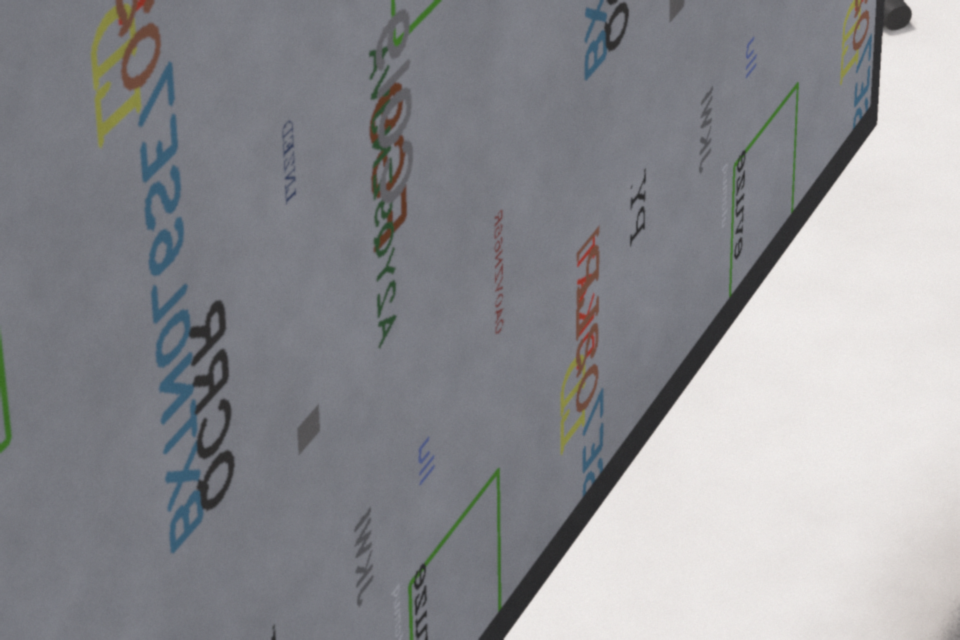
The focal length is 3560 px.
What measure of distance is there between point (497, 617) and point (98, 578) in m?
0.204

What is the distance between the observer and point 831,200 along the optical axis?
1.209 m

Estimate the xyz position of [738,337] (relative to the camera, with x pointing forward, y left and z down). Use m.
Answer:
(1.142, -0.083, 0.006)

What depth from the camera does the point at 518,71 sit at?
2.408 feet

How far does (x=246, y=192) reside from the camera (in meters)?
0.628

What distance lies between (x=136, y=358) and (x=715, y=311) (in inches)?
12.38

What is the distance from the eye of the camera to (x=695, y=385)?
1.120 metres

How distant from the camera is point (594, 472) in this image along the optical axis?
838 millimetres

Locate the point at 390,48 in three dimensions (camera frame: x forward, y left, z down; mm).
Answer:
(671, 17, -51)

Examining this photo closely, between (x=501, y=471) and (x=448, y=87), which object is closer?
(x=448, y=87)

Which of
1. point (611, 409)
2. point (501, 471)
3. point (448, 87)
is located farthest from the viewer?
point (611, 409)

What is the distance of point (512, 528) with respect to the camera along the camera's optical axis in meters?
0.795

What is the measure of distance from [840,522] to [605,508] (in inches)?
2.76

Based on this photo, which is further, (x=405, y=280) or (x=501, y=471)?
(x=501, y=471)

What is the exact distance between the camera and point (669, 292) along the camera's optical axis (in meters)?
0.858

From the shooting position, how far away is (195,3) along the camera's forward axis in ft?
1.946

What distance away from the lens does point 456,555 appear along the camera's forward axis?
0.766 metres

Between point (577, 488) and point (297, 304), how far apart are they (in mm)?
184

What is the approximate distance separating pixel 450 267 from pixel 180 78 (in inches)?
5.53

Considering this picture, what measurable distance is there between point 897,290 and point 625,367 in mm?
339

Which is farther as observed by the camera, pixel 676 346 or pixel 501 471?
pixel 676 346

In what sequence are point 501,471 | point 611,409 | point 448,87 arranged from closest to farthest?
point 448,87, point 501,471, point 611,409

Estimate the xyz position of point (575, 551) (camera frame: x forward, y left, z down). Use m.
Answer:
(1.050, -0.028, 0.068)
